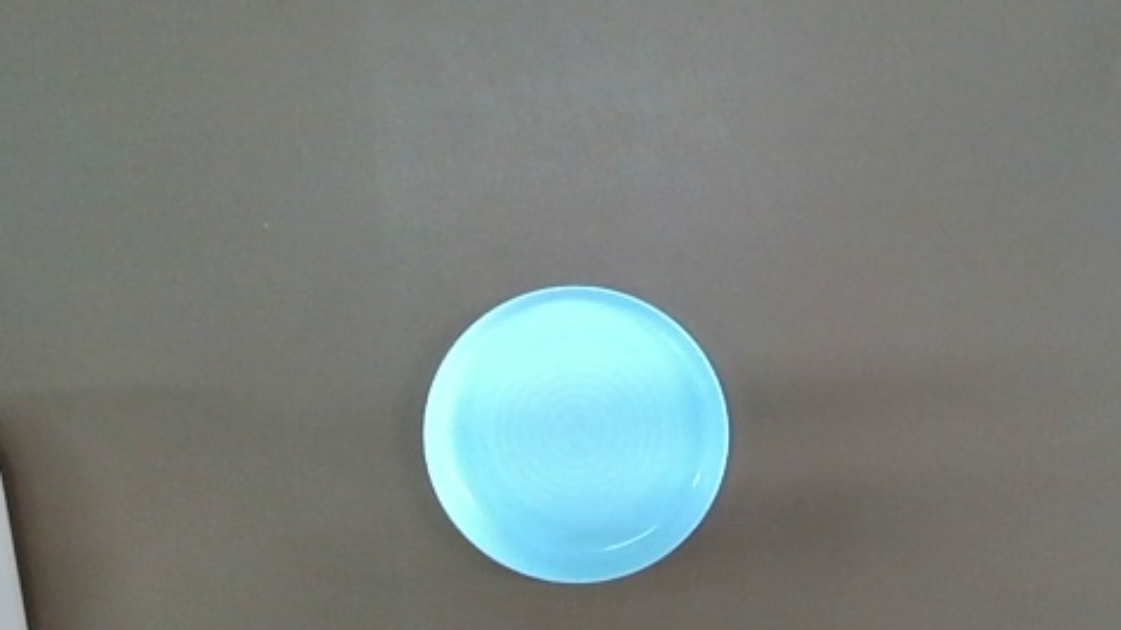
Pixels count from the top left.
measured depth of the blue plate = 22.4 inches
the blue plate - width = 7.3 inches
